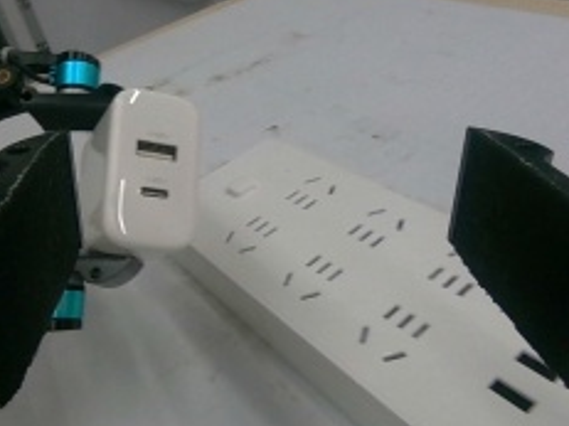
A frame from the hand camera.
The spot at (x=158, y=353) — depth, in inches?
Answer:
approx. 9.5 inches
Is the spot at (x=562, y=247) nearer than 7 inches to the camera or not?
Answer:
yep
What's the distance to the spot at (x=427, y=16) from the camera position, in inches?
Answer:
approx. 19.5 inches
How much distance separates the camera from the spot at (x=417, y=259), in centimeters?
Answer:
approx. 22.1 centimeters
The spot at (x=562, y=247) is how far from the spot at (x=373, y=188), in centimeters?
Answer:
approx. 17.5 centimeters
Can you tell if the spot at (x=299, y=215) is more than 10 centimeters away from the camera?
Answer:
yep
